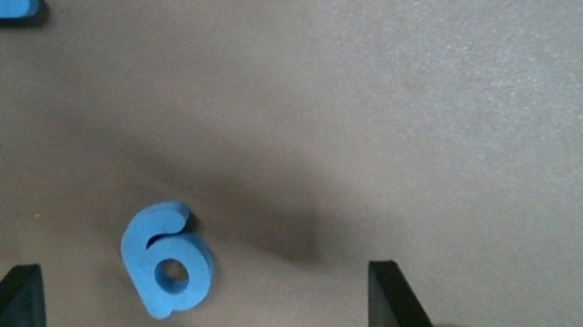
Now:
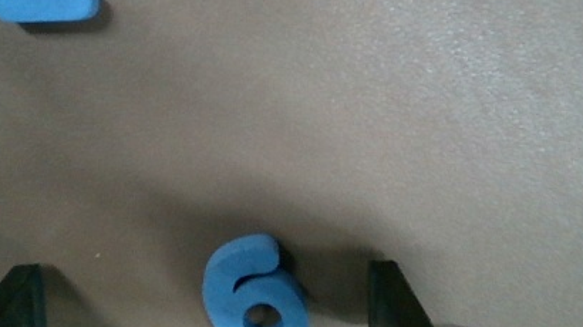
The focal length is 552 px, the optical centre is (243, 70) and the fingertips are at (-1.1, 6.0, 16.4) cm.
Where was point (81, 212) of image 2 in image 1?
[22, 178]
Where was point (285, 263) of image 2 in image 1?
[190, 225]
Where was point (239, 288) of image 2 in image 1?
[151, 245]
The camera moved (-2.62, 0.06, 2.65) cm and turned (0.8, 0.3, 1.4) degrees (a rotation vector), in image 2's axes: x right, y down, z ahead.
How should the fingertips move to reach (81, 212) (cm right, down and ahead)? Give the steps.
Match in image 1: (22, 178)
Lens distortion: small
Corrected for the turn = (22, 178) rotated by (-0.8, -0.3, -1.4) degrees = (21, 192)
Parallax in x = 21 - 81 = -60 px
Pixels from centre = 21 - 243 = -222 px
Depth = (focal length * move right - pixels from centre * move ahead) / parallax = (552 * (-2.62) - (-222) * 2.65) / (-60) = (-1446.24 - (-588.3)) / (-60) = -857.94 / (-60) = 14.3 cm
Right of the camera = (x - centre x) * depth / focal length = (81 - 243) * 14.3 / 552 = -4.2 cm
Down from the camera = (y - centre y) * depth / focal length = (212 - 70) * 14.3 / 552 = 3.7 cm
Offset = (right, down, depth) - fingertips = (-4.2, 3.7, 14.3) - (-1.1, 6.0, 16.4) = (-3.1, -2.3, -2.1) cm
Would closing now pinch that exact spot? no
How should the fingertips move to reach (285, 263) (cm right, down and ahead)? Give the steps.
Match in image 1: (190, 225)
Lens distortion: small
Corrected for the turn = (190, 225) rotated by (-0.8, -0.3, -1.4) degrees = (191, 235)
Parallax in x = 191 - 285 = -94 px
Pixels from centre = 191 - 243 = -52 px
Depth = (focal length * move right - pixels from centre * move ahead) / parallax = (552 * (-2.62) - (-52) * 2.65) / (-94) = (-1446.24 - (-137.8)) / (-94) = -1308.44 / (-94) = 13.9 cm
Right of the camera = (x - centre x) * depth / focal length = (285 - 243) * 13.9 / 552 = 1.1 cm
Down from the camera = (y - centre y) * depth / focal length = (263 - 70) * 13.9 / 552 = 4.9 cm
Offset = (right, down, depth) - fingertips = (1.1, 4.9, 13.9) - (-1.1, 6.0, 16.4) = (2.2, -1.1, -2.5) cm
Would closing now pinch that exact spot? maybe
